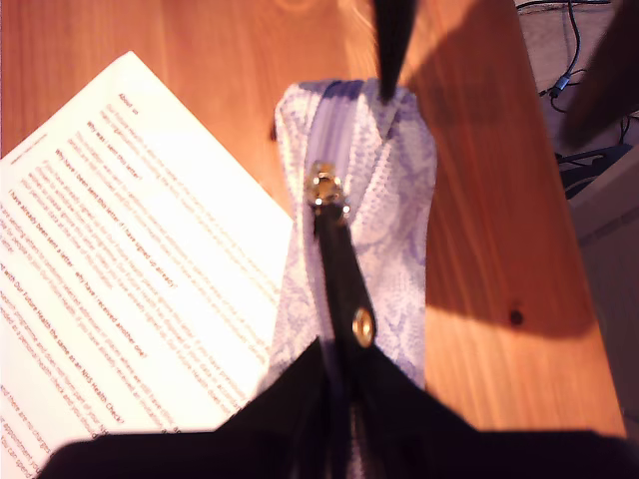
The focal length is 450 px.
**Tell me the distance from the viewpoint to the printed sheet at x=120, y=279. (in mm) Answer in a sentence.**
Along the camera's viewing axis, the printed sheet at x=120, y=279 is 214 mm out.

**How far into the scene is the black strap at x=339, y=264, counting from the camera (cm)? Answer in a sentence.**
Along the camera's viewing axis, the black strap at x=339, y=264 is 10.6 cm out.

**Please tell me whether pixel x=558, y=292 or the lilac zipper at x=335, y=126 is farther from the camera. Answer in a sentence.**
In this photo, of pixel x=558, y=292 and the lilac zipper at x=335, y=126, the more distant one is pixel x=558, y=292.

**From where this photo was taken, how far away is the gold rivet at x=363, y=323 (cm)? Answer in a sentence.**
Looking through the camera, the gold rivet at x=363, y=323 is about 10.3 cm away.

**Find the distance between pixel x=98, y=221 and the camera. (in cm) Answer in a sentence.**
Measured from the camera, pixel x=98, y=221 is 22.0 cm away.

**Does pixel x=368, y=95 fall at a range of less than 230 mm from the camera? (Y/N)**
Y

